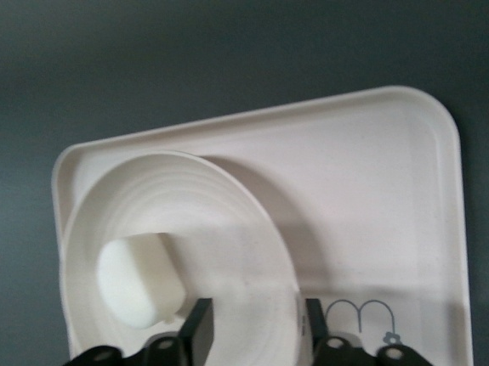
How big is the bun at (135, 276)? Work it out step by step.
Actual size ≈ 5.7 cm
Edges: (118, 240), (157, 322)
Size in the image = √((157 − 118)² + (322 − 240)²) = 91 px
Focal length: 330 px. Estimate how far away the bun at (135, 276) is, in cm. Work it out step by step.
Distance = focal length × actual size ÷ size in the image = 330 × 5.7 ÷ 91 = 20.7 cm
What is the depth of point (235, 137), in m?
0.213
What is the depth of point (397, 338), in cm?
18.4
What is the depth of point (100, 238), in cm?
24.8
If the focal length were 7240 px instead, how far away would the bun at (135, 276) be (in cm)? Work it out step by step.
Distance = focal length × actual size ÷ size in the image = 7240 × 5.7 ÷ 91 = 453.5 cm
